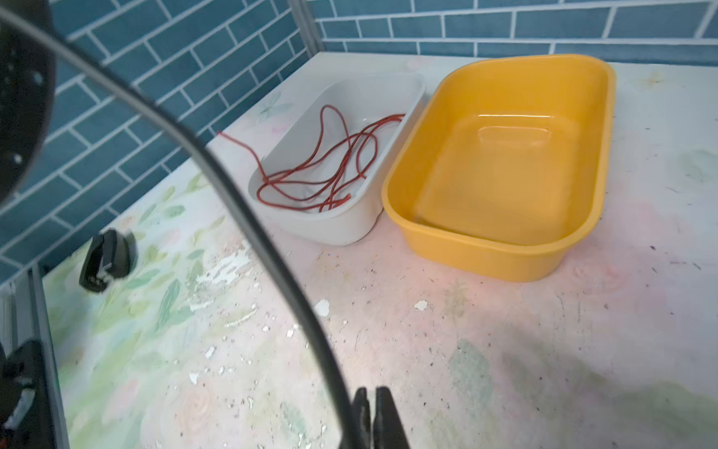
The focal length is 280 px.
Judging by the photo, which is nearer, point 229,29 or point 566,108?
point 566,108

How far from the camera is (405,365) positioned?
21.9 cm

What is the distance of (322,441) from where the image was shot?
0.205 metres

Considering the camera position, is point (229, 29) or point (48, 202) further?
point (229, 29)

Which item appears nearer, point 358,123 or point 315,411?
point 315,411

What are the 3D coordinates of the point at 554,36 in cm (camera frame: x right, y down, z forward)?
(29.4, -26.2, 42.0)

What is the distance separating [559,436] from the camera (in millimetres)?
164

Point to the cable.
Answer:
(270, 258)

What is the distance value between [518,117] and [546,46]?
0.613ft

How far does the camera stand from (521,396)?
18.2 cm

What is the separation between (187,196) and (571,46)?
2.140 ft

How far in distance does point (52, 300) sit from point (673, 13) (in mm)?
920

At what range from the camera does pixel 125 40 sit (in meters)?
0.523

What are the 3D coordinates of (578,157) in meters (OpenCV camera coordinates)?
(0.224, -0.064, 0.277)

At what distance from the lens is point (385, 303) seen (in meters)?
0.258

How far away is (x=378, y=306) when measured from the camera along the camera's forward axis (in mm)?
258

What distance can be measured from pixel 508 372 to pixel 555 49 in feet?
1.523

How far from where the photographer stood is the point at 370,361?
230 millimetres
